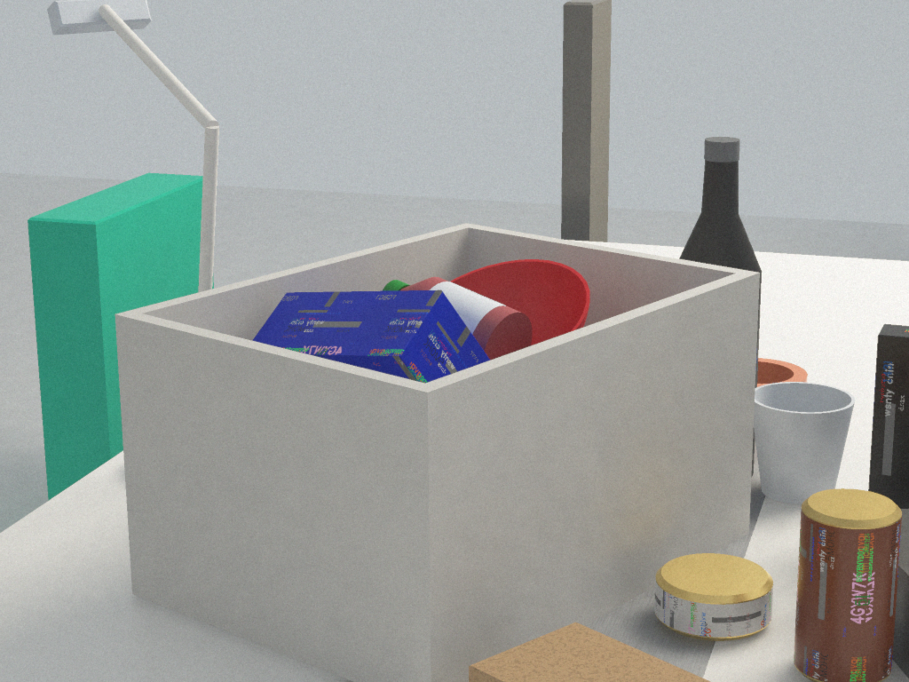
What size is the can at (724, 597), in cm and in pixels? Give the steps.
Real size ~ 8.3 cm
Edges: (655, 597), (772, 597)
Size in pixels = 772 - 655 = 117 px
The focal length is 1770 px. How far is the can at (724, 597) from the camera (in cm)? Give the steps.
Depth = focal length * real size / size in pixels = 1770 * 8.3 / 117 = 125.6 cm
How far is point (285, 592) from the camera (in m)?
1.23
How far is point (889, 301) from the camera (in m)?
2.18
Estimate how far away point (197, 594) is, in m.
1.30
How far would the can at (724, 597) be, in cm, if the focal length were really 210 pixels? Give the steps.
Depth = focal length * real size / size in pixels = 210 * 8.3 / 117 = 14.9 cm
